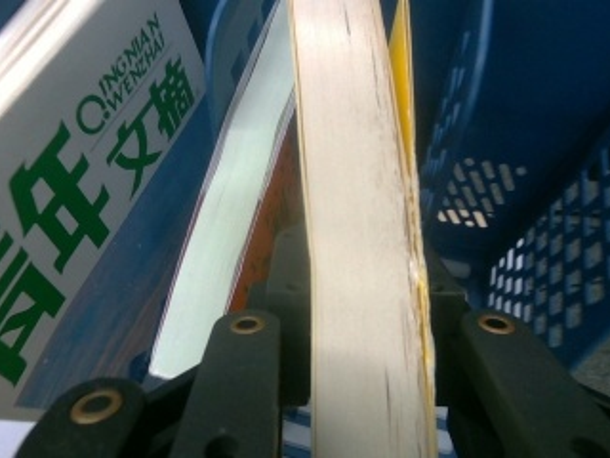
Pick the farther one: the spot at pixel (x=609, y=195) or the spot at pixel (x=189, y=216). Probably the spot at pixel (x=189, y=216).
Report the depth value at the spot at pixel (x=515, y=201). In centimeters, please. 28.9 cm.
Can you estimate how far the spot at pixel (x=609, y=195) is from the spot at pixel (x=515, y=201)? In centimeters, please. It comes to 10.0 cm.
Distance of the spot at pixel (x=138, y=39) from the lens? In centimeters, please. 17.5 cm or so.
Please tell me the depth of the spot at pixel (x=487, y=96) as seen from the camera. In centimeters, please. The camera is 21.7 cm from the spot at pixel (x=487, y=96).
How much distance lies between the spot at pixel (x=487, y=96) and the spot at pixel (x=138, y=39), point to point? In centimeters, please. Somewhere around 17.2 cm.
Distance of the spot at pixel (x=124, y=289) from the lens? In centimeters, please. Approximately 21.1 cm.
